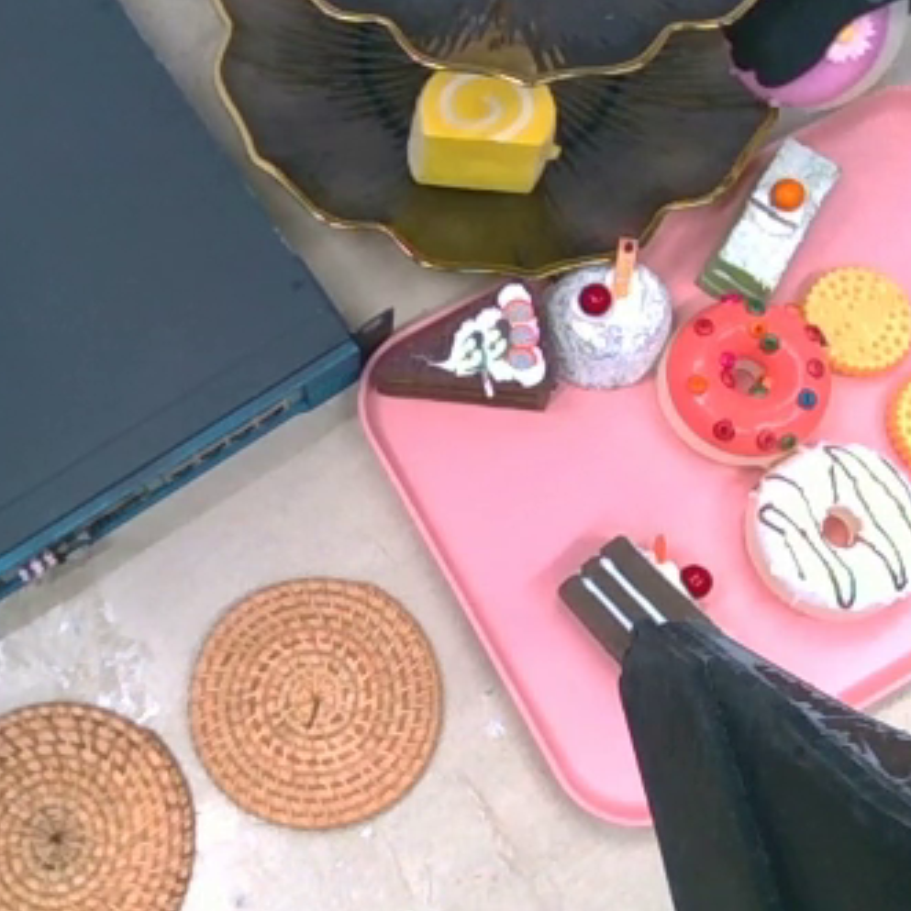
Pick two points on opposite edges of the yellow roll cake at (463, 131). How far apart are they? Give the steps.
Actual size ≈ 5.8 cm
Edge pixels: (412, 127), (554, 140)
Size in the image = √((554 - 412)² + (140 - 127)²) = 143 px
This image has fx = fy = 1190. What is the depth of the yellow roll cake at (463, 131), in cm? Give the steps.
Distance = focal length · actual size / size in the image = 1190 · 5.8 / 143 = 48.3 cm
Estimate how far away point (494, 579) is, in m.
0.48
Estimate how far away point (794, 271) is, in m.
0.51
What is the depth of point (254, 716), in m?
0.47
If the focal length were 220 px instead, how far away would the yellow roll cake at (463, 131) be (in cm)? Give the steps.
Distance = focal length · actual size / size in the image = 220 · 5.8 / 143 = 8.9 cm
